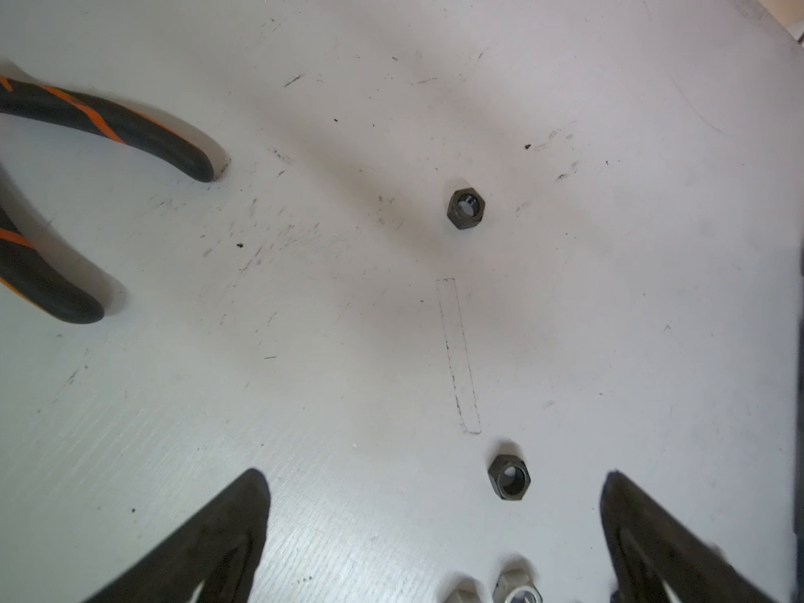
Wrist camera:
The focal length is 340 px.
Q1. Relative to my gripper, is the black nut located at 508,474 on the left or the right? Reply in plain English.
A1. To reach the black nut located at 508,474, the hand has to go right.

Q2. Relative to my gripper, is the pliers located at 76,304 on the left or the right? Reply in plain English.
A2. To reach the pliers located at 76,304, the hand has to go left.

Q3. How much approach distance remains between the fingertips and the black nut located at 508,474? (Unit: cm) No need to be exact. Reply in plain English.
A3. Along the gripper's pointing direction, the black nut located at 508,474 lies ahead of the fingertips by 7 cm.

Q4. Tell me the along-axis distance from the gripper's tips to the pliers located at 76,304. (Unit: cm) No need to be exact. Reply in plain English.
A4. In the gripper's forward direction, the gap from the tips to the pliers located at 76,304 measures 7 cm.

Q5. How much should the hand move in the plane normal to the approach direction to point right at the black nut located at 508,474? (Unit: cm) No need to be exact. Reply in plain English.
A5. Aligning the claw with the black nut located at 508,474 in gripper coordinates takes 4 cm to the right and 9 cm down.

